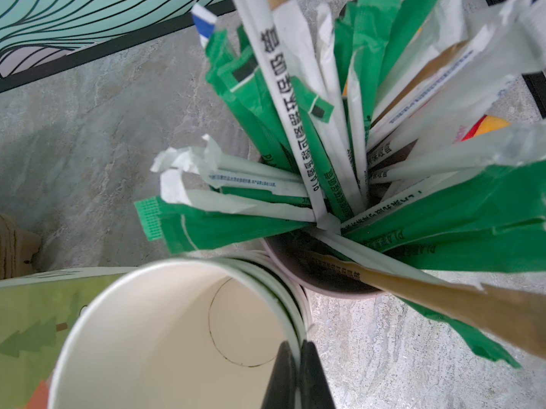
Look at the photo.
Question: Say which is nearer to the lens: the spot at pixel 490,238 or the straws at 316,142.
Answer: Of the straws at 316,142 and the spot at pixel 490,238, the one nearer the lens is the spot at pixel 490,238.

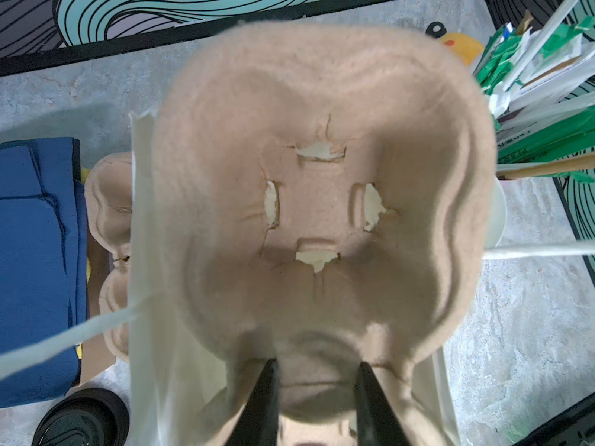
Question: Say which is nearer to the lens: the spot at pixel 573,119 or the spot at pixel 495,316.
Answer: Of the spot at pixel 495,316 and the spot at pixel 573,119, the one nearer the lens is the spot at pixel 573,119.

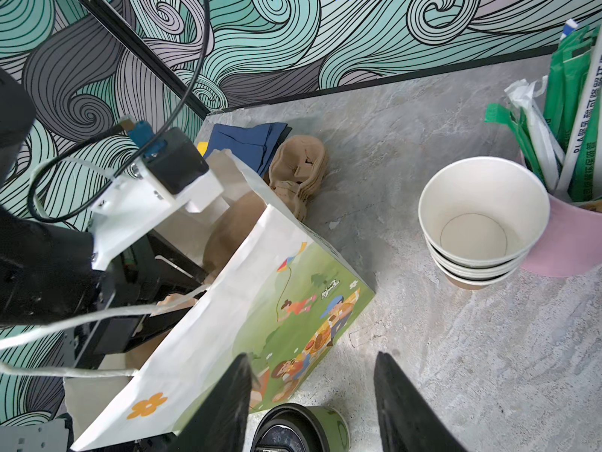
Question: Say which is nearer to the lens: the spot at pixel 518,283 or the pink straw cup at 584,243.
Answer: Of the pink straw cup at 584,243 and the spot at pixel 518,283, the one nearer the lens is the pink straw cup at 584,243.

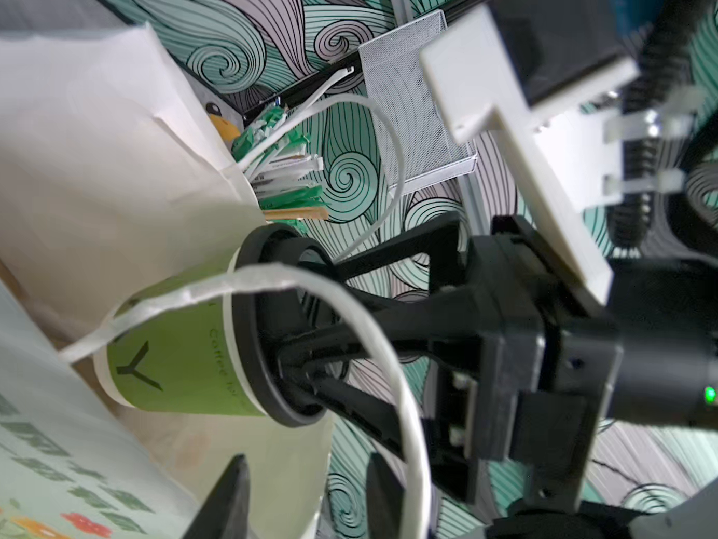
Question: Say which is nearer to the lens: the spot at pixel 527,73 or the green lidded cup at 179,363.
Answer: Of the green lidded cup at 179,363 and the spot at pixel 527,73, the one nearer the lens is the spot at pixel 527,73.

